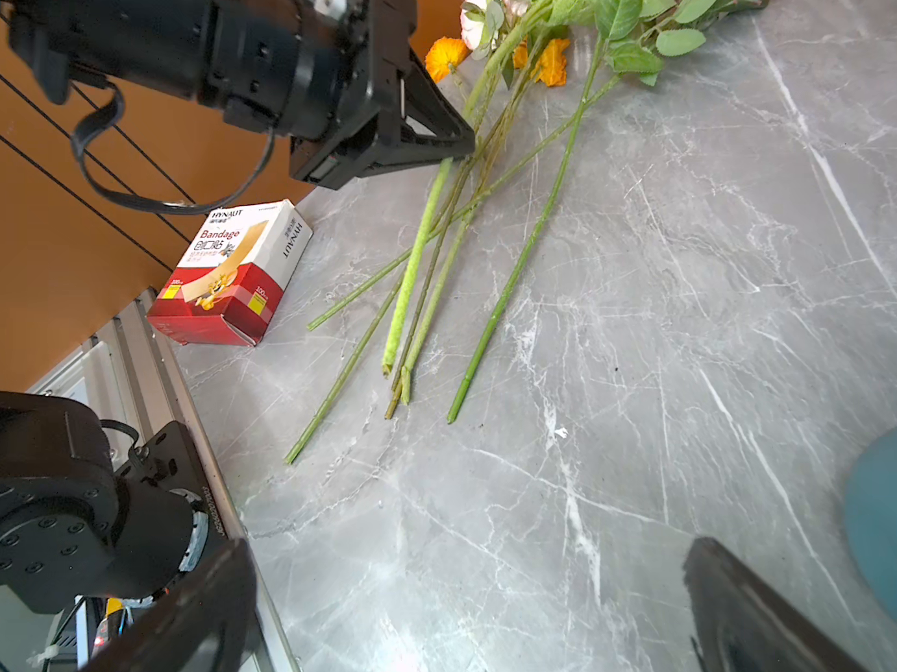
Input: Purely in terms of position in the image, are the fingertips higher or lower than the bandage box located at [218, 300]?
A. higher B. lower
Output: B
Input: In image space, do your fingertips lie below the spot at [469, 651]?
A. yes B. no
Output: B
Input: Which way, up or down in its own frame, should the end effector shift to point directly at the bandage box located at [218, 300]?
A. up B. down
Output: B
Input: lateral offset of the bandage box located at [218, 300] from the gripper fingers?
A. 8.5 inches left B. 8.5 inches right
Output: A
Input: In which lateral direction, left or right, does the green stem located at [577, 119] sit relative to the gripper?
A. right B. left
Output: A
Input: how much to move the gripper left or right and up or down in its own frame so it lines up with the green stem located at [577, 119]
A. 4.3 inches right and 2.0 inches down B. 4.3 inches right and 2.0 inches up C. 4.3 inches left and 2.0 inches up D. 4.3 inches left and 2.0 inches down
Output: B
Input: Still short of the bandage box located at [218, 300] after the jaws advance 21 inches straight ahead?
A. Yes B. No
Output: B
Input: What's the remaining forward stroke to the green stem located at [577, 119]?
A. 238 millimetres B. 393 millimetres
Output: B
